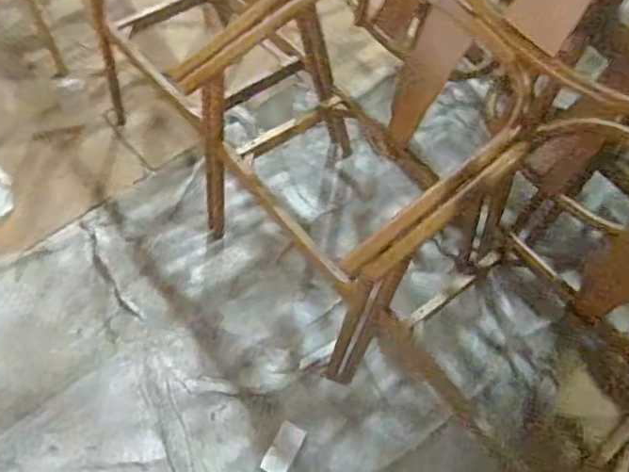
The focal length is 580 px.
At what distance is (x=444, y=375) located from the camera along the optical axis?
1.459m

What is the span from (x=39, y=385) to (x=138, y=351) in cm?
25.4

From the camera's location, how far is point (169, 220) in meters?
1.666

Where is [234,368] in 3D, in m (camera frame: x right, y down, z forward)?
(-0.197, 0.324, 1.467)

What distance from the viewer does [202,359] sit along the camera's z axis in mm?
1507

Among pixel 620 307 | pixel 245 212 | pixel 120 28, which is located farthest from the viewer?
pixel 245 212

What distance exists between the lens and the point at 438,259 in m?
1.604

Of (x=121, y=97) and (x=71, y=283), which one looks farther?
(x=121, y=97)

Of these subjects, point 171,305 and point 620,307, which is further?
point 171,305

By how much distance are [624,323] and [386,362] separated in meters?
0.539

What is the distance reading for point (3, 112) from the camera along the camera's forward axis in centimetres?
183.9

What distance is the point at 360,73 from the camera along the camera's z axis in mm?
1982

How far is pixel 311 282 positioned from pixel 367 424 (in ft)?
1.282

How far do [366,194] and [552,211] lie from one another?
50.0cm

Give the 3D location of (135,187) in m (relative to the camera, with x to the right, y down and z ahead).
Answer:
(-0.524, -0.144, 1.693)

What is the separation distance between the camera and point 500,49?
1.128 meters

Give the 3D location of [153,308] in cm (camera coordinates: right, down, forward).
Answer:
(-42.9, 19.1, 157.3)

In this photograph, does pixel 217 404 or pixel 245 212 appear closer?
pixel 217 404

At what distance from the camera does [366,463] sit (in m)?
1.379

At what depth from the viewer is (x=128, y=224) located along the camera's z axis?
1652 millimetres

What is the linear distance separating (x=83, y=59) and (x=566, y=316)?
169.5cm

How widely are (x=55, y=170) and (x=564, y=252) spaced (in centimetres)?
150.8

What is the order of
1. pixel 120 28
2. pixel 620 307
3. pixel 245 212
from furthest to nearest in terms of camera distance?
1. pixel 245 212
2. pixel 120 28
3. pixel 620 307
